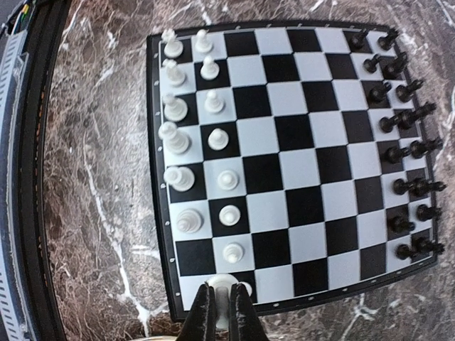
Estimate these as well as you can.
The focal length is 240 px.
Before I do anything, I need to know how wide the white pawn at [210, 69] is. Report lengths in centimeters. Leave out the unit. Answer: 1.5
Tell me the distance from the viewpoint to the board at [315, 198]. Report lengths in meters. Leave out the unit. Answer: 0.193
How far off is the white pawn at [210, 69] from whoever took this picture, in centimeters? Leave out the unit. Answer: 20.0
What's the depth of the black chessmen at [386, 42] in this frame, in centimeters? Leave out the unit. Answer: 19.6
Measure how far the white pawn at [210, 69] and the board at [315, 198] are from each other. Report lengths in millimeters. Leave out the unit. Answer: 142
